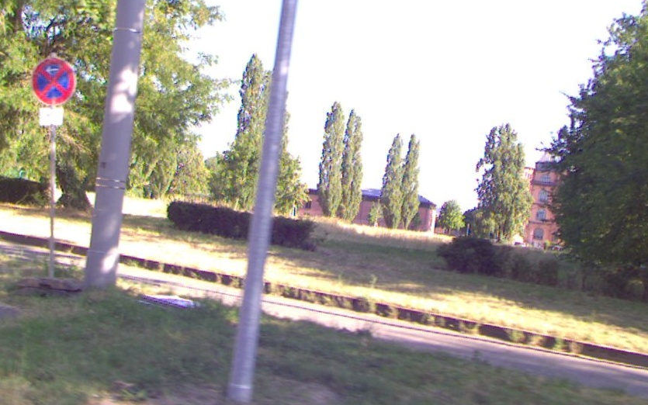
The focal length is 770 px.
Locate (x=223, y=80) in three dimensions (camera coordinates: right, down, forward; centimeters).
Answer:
(-354, -411, 2711)

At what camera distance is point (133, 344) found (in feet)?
23.2

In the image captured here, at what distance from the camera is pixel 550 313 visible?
40.9 ft

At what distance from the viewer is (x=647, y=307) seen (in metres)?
15.0

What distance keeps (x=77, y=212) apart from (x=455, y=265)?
12095 mm

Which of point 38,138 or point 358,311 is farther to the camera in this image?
point 38,138

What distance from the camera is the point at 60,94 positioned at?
9.75 meters

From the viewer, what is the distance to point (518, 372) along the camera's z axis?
795 cm

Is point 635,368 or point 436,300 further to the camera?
point 436,300

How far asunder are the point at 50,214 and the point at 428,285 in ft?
44.6

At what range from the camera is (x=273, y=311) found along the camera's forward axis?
11041mm

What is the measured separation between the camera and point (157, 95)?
28.6 metres

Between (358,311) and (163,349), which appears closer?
(163,349)

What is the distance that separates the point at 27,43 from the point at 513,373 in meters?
21.2

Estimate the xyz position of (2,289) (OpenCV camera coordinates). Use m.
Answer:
(-4.18, 1.08, 9.90)

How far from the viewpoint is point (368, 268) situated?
17.0 meters

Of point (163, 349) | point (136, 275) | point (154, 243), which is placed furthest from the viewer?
point (154, 243)

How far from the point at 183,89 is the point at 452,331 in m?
20.1

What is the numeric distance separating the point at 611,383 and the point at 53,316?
6192 millimetres

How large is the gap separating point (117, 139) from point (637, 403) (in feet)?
23.0

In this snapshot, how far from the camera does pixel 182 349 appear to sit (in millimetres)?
6903

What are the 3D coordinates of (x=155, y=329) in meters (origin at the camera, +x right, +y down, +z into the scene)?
(-1.78, 1.29, 7.99)

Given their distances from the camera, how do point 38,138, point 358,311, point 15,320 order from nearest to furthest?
point 15,320
point 358,311
point 38,138
